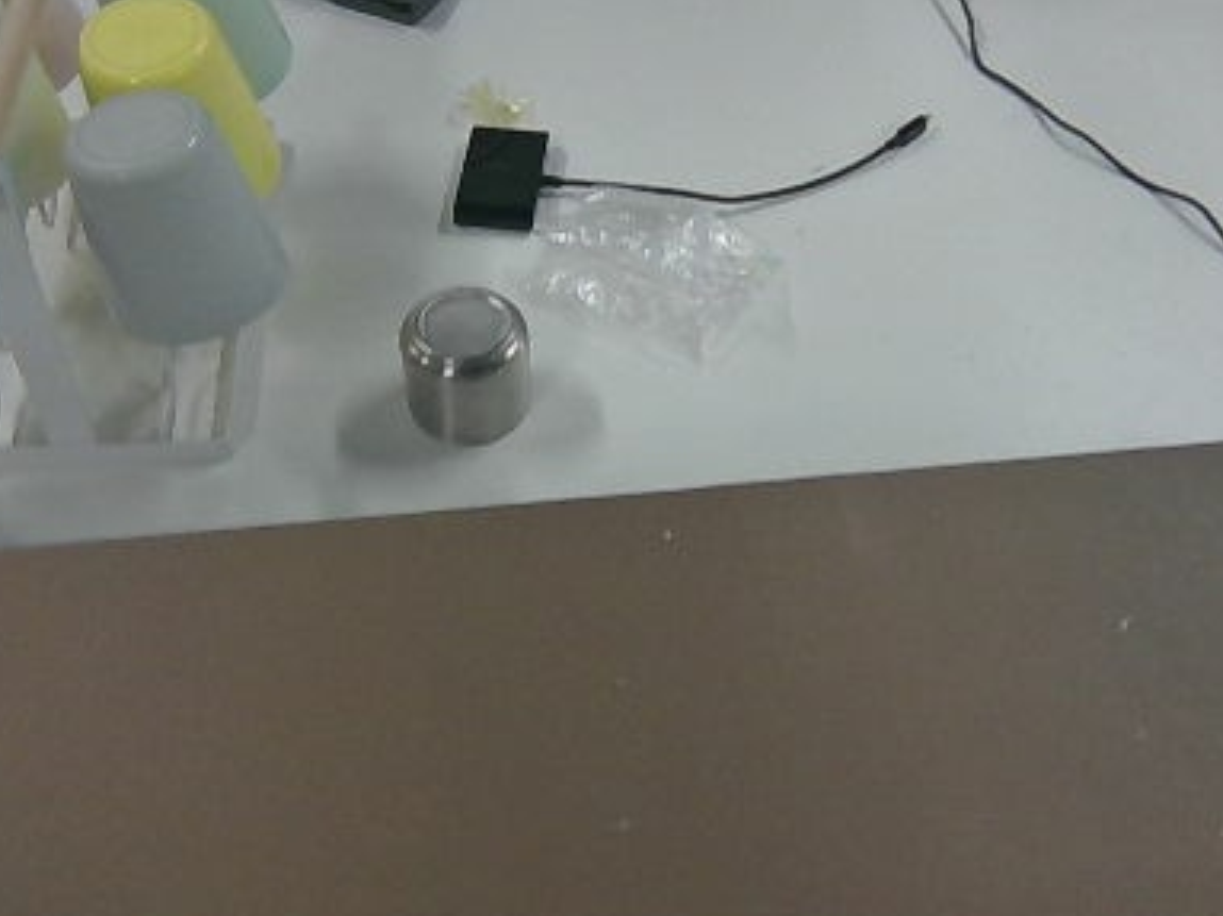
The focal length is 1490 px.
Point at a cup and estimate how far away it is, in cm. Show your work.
Location: (177, 228)
Opposite edges: (130, 94), (219, 337)
Size in the image = sqrt((219 - 130)^2 + (337 - 94)^2) = 259 px
True size: about 10.3 cm
Depth = focal length * true size / size in the image = 1490 * 10.3 / 259 = 59.3 cm
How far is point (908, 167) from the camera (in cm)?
84.2
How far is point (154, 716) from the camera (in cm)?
47.6
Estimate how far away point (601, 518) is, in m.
0.536
